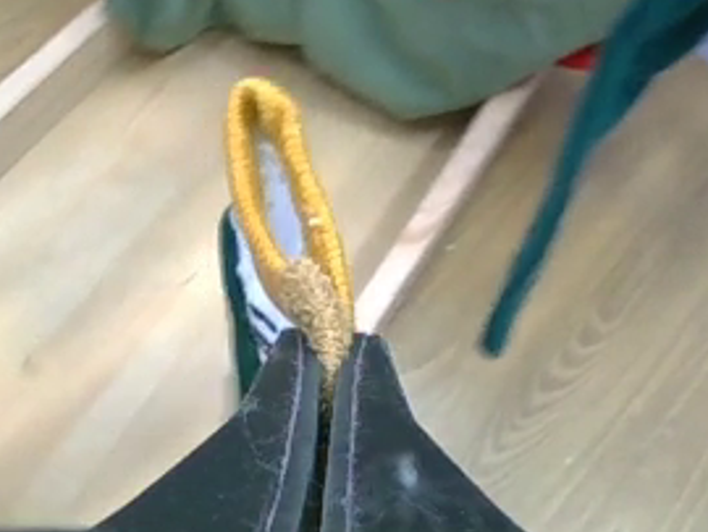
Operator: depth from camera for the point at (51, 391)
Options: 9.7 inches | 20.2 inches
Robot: 20.2 inches
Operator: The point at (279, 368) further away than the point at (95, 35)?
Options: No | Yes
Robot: No
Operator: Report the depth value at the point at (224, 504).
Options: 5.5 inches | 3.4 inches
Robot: 3.4 inches
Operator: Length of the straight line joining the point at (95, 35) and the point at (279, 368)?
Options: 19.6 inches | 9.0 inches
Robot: 19.6 inches
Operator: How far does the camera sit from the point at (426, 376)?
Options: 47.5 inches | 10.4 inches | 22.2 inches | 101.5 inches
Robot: 22.2 inches
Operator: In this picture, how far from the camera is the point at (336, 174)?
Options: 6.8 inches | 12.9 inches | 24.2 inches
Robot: 24.2 inches
